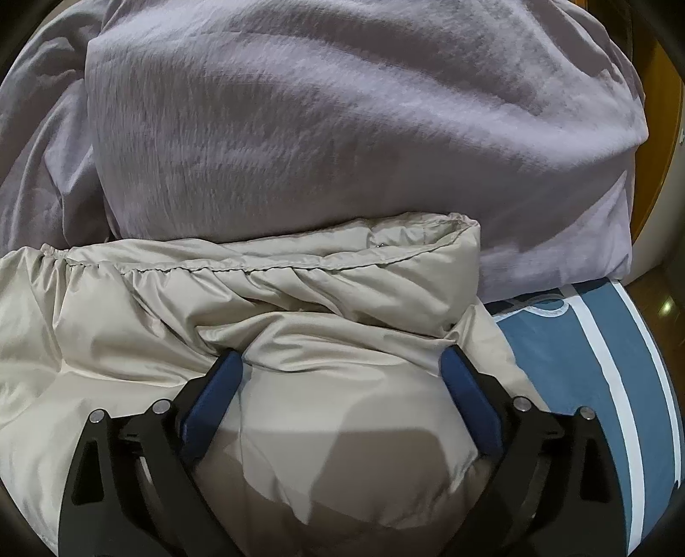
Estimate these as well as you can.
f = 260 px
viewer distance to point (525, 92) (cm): 7.2
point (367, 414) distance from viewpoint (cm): 9.3
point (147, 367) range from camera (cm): 9.3
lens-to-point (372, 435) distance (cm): 8.6
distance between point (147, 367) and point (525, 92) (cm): 21.0
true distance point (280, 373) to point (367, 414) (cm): 4.1
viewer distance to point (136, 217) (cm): 9.5
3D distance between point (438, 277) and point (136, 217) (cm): 13.8
